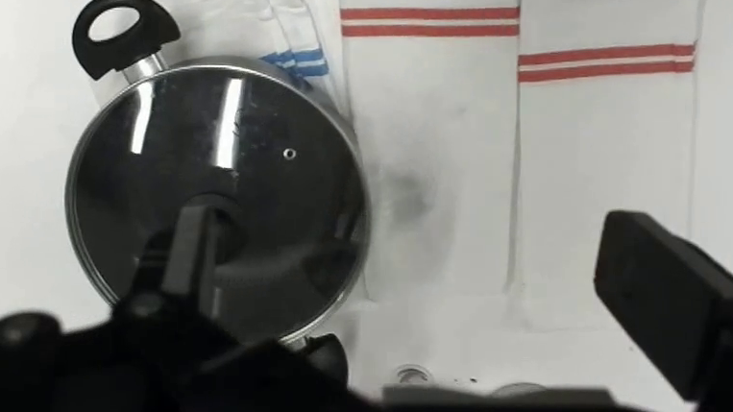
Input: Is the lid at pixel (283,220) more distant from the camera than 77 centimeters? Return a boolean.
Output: false
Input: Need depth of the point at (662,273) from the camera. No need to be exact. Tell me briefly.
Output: Relative to the camera, the point at (662,273) sits at a depth of 15 centimeters.
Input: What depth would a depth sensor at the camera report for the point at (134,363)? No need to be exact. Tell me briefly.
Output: The z-distance from the camera to the point at (134,363) is 11 centimeters.
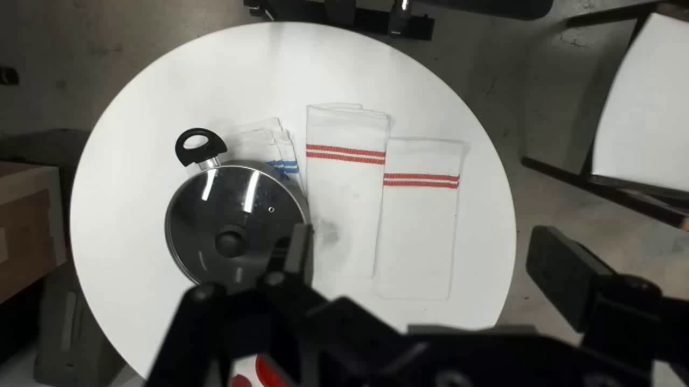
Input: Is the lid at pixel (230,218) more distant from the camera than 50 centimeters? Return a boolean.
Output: true
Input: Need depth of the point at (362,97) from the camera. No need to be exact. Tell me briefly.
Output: Relative to the camera, the point at (362,97) sits at a depth of 72 centimeters.
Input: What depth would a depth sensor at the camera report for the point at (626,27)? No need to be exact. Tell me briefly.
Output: The z-distance from the camera to the point at (626,27) is 135 centimeters.
